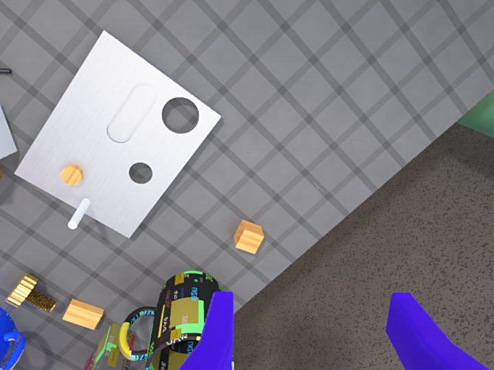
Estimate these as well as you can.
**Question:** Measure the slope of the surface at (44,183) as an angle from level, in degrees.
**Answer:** 0°.

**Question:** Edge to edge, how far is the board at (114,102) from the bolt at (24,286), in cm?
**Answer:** 10.4 centimetres.

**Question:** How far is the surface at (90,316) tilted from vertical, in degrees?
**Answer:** 89°.

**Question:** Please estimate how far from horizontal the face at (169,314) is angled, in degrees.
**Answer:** 88°.

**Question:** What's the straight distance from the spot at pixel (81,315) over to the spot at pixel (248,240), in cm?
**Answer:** 22.8 centimetres.

